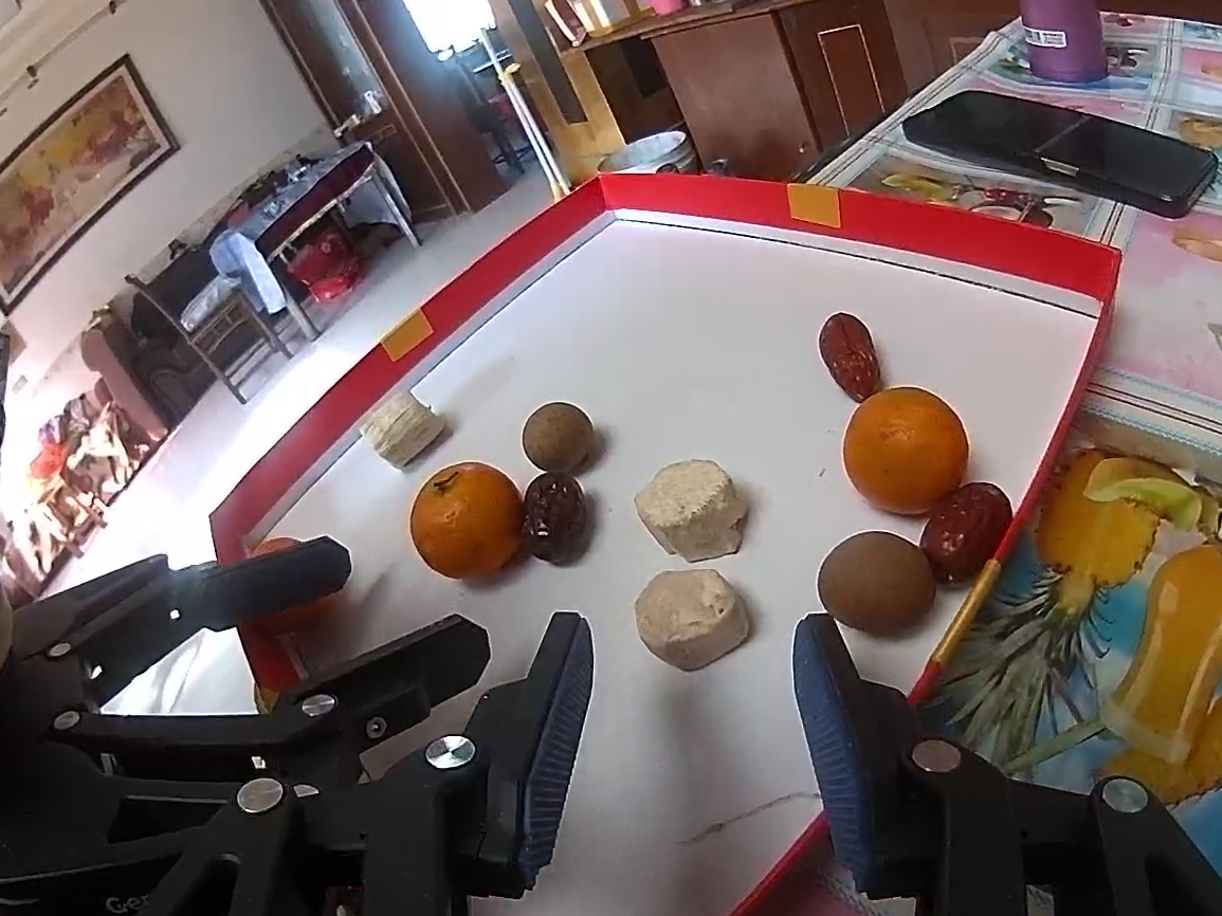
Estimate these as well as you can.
If both were identical tools, which would look smaller to this wrist camera, the dark wrinkled date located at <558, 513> or the purple flask? -> The purple flask.
If the purple flask stays put and the pale chunk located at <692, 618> is nudged so they touch, which way is the pale chunk nudged, right or left, as the camera sees it? -> Right.
If the camera's view of one object were obstructed by the other after lining them up, which would be doing the obstructing, the purple flask or the dark wrinkled date? -> The dark wrinkled date.
Which way, rightward or leftward in the camera's view, must the brown fruit located at <968, 523> be slid to knock into the pale chunk? -> Leftward.
If I tell someone standing where the camera is to look right of the dark wrinkled date to find the brown fruit located at <968, 523>, is that correct advice? -> Yes.
If this photo were flipped upside down, would the pale chunk appear above the purple flask? -> Yes.
